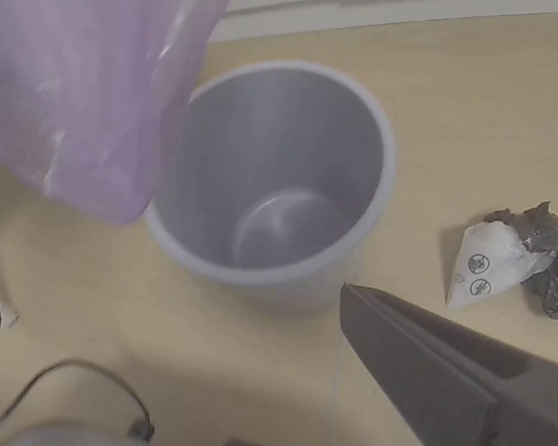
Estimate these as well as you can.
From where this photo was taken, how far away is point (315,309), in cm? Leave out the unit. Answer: 49.8
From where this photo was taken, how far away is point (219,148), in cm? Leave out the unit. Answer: 44.1
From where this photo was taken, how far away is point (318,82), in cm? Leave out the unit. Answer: 36.6
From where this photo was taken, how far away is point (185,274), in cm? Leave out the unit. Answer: 55.0
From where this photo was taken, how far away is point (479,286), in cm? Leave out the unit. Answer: 44.4
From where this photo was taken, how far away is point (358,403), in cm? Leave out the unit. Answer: 45.4
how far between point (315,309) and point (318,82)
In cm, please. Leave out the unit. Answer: 28.0
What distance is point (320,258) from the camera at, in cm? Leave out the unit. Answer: 28.0
